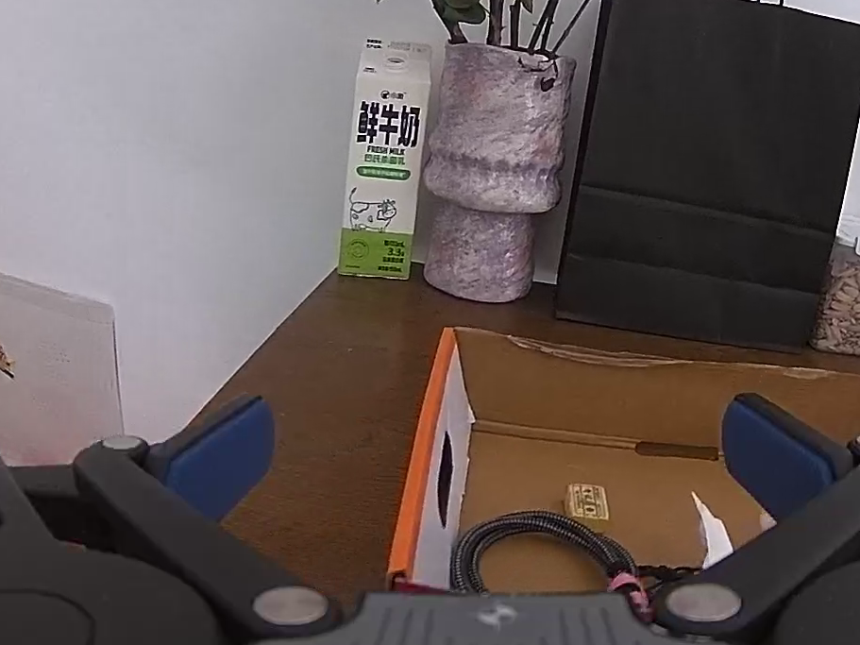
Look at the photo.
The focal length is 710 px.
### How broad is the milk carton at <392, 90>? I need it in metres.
0.069 metres.

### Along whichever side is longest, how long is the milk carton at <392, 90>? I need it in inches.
9.1 inches.

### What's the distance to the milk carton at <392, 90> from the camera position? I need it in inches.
25.9 inches.

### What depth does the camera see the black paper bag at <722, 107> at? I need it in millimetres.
621 millimetres.

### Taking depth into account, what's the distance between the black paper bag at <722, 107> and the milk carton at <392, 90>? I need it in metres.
0.309 metres.

